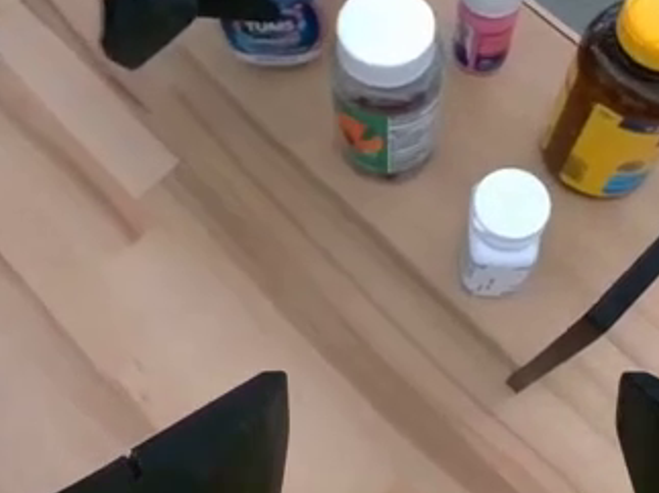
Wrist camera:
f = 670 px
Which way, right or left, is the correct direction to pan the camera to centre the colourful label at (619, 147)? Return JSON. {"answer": "right"}
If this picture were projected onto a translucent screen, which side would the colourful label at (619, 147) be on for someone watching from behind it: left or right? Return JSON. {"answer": "left"}
